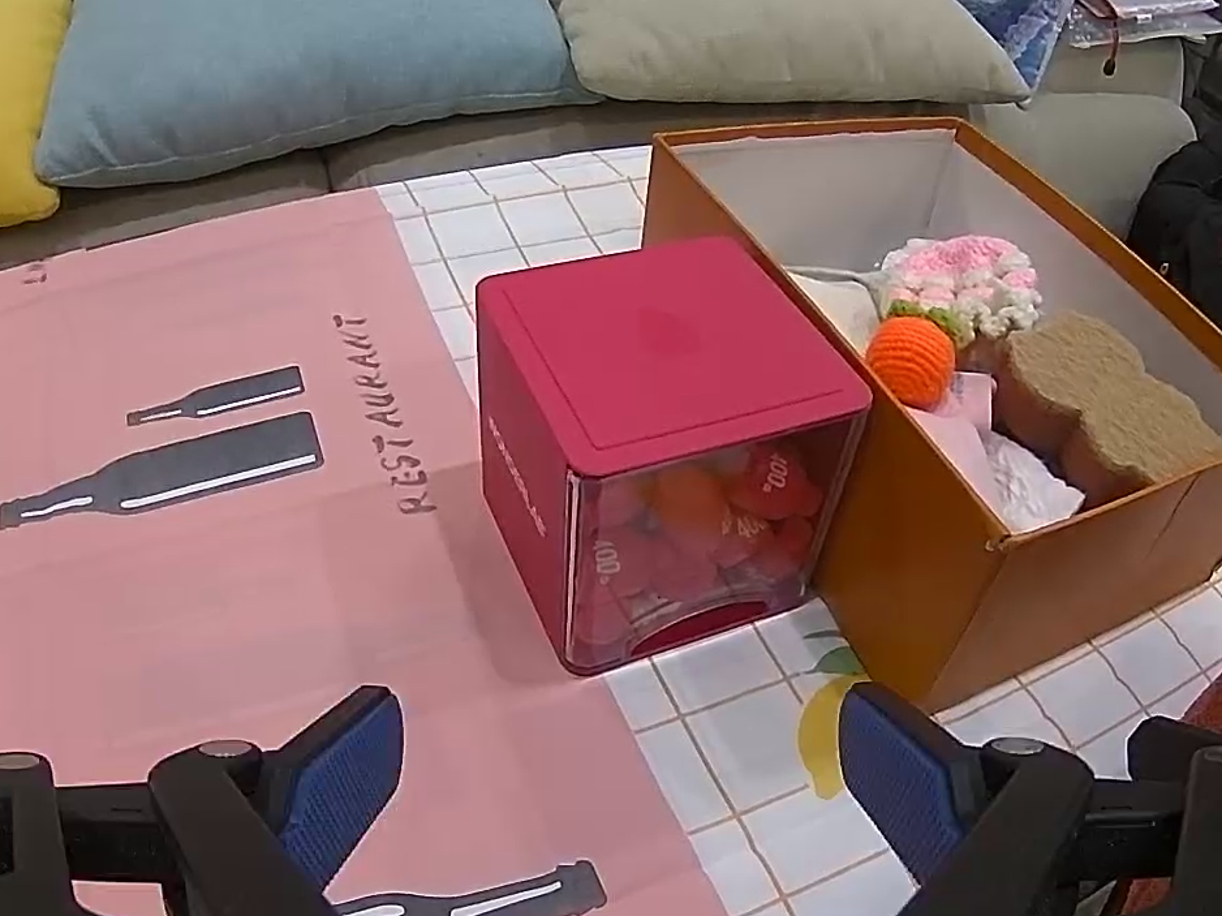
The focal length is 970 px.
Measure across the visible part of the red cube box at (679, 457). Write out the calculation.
True size ~ 16.1 cm
Edge pixels: (641, 250), (712, 633)
Apparent size = sqrt((712 - 641)**2 + (633 - 250)**2) = 390 px
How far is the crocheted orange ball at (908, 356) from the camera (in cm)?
43.5
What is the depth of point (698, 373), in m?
0.345
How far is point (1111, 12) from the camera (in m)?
0.895
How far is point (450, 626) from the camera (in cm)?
40.1
